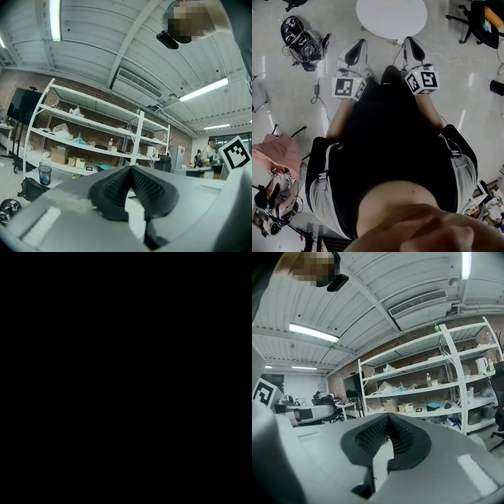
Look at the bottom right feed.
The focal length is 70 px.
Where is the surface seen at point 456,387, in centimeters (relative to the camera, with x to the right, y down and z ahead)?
(160.5, 20.2, 105.1)

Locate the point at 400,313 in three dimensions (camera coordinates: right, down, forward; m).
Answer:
(0.434, -1.373, 1.235)

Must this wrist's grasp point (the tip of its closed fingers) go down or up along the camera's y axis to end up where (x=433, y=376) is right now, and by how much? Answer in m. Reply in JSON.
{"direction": "up", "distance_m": 0.076}

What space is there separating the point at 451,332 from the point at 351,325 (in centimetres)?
222.4

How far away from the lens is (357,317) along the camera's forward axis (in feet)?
4.862

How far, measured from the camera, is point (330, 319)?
1382 millimetres

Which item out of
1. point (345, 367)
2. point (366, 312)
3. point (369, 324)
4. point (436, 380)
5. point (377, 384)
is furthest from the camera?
point (345, 367)

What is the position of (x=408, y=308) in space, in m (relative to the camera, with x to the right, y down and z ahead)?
(0.542, -1.354, 1.048)

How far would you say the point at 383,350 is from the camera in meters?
2.236

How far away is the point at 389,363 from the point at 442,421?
6.207 feet

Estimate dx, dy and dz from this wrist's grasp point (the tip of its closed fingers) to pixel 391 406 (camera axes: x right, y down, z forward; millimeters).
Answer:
(239, 518, 1287)

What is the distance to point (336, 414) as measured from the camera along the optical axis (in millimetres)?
2415

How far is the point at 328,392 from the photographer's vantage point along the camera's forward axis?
16.584 feet

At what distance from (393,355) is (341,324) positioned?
1583mm

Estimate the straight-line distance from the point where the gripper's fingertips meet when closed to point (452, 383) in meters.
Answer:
1.217

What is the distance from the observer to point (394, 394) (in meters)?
1.308

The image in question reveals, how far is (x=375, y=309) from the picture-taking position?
4.435ft

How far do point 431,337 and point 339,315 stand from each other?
77.58 inches

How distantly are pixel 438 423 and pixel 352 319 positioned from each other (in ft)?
9.776

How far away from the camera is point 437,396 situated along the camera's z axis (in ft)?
4.348

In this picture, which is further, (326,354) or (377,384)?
(326,354)

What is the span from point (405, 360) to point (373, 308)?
1456mm

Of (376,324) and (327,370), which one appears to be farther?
(327,370)

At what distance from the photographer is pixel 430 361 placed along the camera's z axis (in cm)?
93.7

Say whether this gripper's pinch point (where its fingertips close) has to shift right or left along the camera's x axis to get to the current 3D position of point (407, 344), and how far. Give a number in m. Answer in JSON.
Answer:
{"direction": "right", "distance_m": 0.488}

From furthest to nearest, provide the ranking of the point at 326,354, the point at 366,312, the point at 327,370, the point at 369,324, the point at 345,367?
1. the point at 327,370
2. the point at 345,367
3. the point at 326,354
4. the point at 369,324
5. the point at 366,312

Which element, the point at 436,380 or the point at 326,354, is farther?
the point at 326,354
